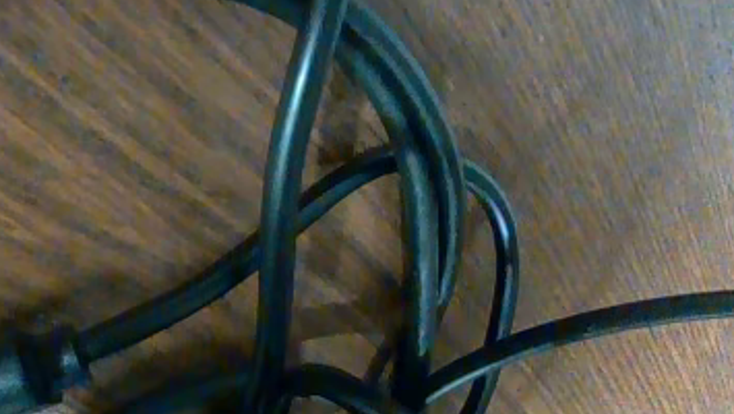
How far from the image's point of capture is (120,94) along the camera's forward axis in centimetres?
6.6

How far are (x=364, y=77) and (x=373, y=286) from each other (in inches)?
1.35

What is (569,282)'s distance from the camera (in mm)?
129

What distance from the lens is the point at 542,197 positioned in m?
0.11

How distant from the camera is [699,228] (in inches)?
5.85

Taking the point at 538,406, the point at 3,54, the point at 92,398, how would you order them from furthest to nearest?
the point at 538,406 > the point at 92,398 > the point at 3,54

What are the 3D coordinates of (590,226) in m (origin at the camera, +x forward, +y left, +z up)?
(0.125, -0.039, -0.004)

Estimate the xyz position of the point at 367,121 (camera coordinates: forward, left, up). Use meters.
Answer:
(0.086, 0.000, 0.011)

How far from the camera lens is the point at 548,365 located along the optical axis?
0.454 ft

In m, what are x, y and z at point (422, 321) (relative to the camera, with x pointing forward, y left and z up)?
(0.099, -0.008, -0.017)

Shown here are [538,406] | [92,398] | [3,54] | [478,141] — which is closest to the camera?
[3,54]

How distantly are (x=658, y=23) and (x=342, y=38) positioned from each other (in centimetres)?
6.1

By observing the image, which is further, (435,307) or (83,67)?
(435,307)

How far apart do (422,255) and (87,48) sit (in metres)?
0.05

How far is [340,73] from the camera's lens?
80mm

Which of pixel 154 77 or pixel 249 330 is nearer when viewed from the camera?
pixel 154 77

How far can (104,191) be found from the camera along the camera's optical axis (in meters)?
0.07

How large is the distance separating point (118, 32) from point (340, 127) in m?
0.03

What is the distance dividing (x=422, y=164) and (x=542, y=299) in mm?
52

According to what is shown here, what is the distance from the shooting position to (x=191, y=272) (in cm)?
8.0

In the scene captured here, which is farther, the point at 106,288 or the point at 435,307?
the point at 435,307

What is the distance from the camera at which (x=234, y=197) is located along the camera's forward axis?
7.9 centimetres
